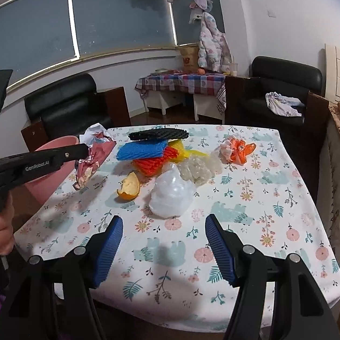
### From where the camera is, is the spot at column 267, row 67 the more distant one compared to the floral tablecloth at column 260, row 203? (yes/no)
yes

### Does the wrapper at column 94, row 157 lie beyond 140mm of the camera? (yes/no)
yes

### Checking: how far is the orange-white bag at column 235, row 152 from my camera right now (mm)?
298mm

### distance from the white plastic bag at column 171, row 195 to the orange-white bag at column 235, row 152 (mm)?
169mm

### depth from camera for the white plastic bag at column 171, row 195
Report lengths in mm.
202mm

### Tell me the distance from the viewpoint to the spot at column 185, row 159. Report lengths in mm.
273mm

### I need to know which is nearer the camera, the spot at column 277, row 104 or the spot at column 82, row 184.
the spot at column 82, row 184

